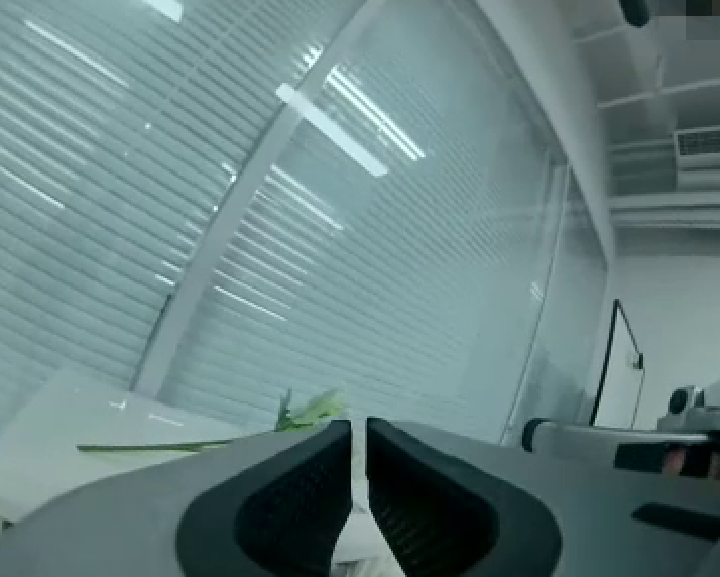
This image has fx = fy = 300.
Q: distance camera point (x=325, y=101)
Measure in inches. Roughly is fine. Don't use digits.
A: twenty inches
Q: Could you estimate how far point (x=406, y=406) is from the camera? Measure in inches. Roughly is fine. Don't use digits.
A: twenty-seven inches
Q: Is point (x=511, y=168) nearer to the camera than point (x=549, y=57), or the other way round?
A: point (x=511, y=168)
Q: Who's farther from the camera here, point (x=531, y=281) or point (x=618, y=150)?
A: point (x=618, y=150)
